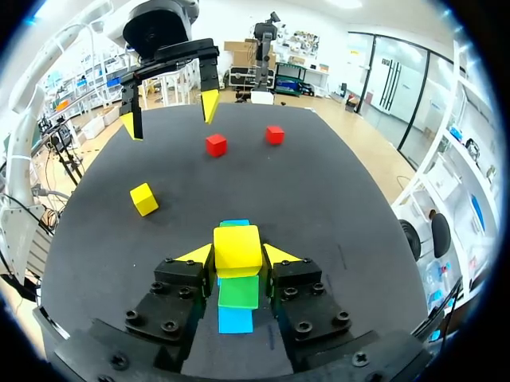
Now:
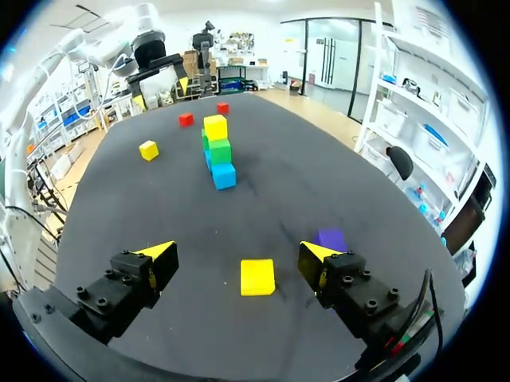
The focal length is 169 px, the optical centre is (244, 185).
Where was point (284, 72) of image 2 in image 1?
[344, 84]
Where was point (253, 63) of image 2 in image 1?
[313, 66]
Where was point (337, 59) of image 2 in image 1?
[400, 85]
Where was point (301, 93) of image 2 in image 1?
[356, 111]
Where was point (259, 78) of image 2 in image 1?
[317, 84]
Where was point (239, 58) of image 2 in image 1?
[300, 58]
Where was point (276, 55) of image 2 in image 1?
[338, 64]
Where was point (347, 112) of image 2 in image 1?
[398, 145]
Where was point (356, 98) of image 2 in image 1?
[411, 132]
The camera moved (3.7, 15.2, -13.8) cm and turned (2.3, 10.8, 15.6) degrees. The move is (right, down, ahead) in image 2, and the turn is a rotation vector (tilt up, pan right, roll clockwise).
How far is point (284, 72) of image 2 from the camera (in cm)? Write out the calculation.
Same point in image 1: (344, 84)
Lens distortion: too large to triangulate
Depth by eye ≈ 393.2 cm
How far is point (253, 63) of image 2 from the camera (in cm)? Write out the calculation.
Same point in image 1: (313, 66)
Lens distortion: too large to triangulate
Depth by eye ≈ 375.2 cm
